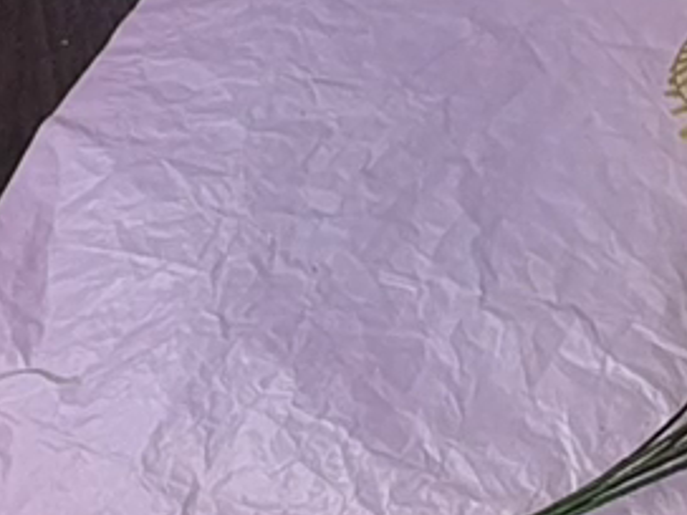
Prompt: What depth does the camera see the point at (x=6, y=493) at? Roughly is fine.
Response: 34 cm

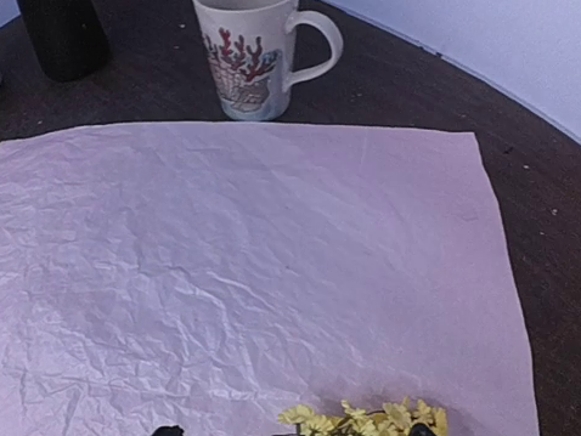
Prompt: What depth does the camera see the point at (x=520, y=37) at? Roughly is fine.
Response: 41 cm

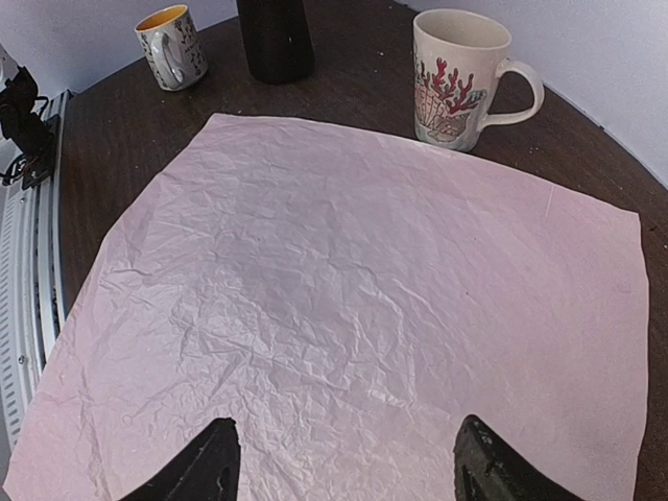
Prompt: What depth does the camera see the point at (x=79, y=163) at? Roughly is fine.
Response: 42 cm

